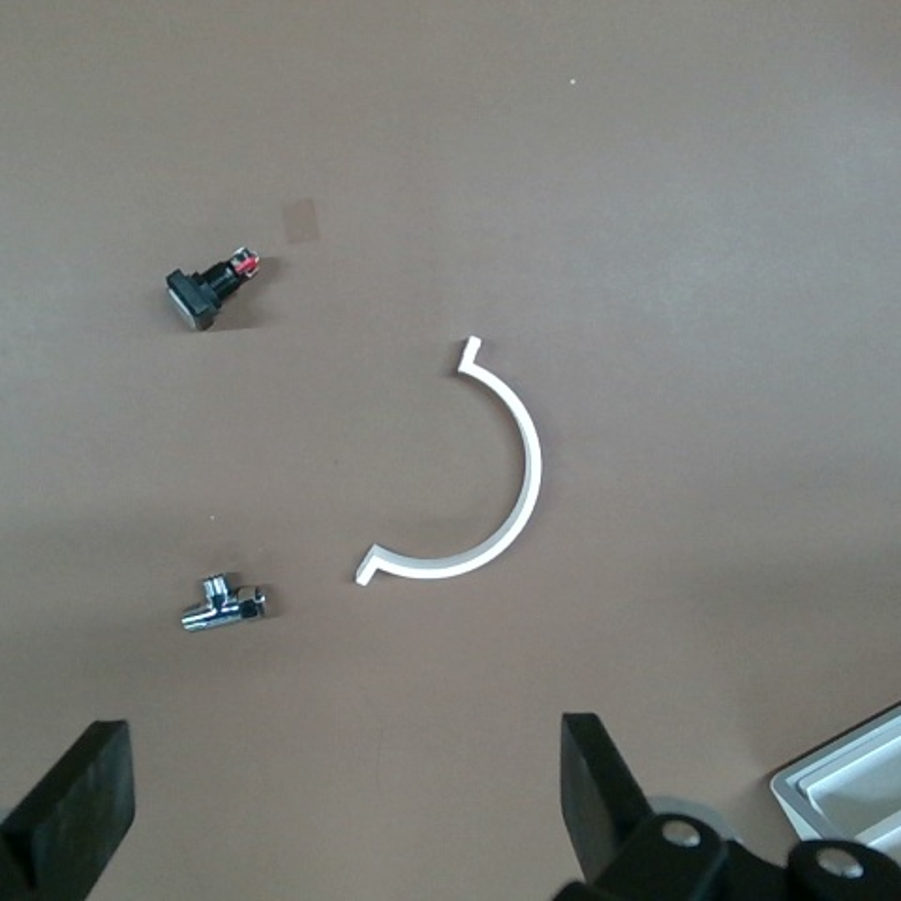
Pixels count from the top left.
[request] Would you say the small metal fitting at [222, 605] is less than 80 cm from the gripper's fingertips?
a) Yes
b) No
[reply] a) Yes
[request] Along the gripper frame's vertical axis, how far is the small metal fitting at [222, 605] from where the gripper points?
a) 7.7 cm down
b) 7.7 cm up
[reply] a) 7.7 cm down
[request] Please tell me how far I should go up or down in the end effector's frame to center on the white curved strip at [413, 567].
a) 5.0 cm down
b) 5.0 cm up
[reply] a) 5.0 cm down
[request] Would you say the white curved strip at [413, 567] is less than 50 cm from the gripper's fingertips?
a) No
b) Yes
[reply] b) Yes
